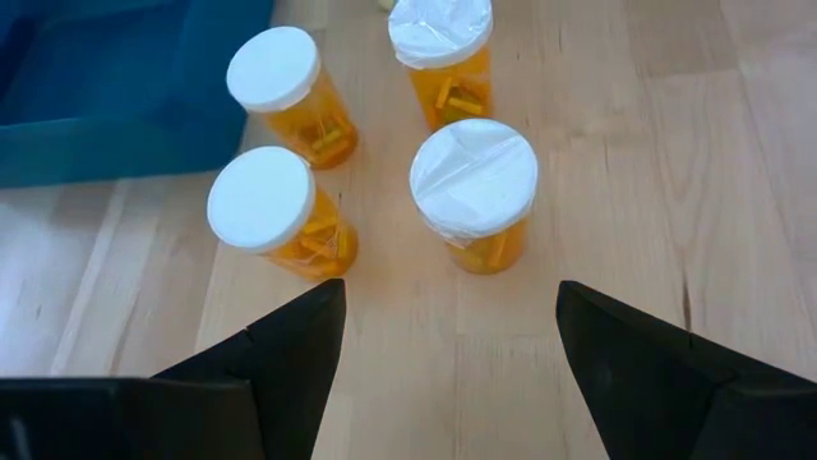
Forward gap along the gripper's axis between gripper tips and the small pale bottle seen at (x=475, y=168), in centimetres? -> Something like 4.8 cm.
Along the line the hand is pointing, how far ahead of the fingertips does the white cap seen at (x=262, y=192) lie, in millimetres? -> 64 mm more.
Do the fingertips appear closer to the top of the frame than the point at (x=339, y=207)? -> No.
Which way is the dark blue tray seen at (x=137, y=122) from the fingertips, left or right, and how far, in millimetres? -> It comes to 148 mm to the left.
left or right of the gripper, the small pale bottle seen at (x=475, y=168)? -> The small pale bottle seen at (x=475, y=168)? right.
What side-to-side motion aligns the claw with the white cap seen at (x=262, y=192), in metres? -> 0.070 m to the left, more or less.
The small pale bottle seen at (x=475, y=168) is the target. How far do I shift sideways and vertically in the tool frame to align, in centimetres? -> You'd move 1.2 cm to the right and 2.7 cm up.
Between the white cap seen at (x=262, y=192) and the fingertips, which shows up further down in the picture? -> In the picture, the fingertips appear further down.
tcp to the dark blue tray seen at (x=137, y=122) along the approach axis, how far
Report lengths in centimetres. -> About 11.5 cm, forward only.
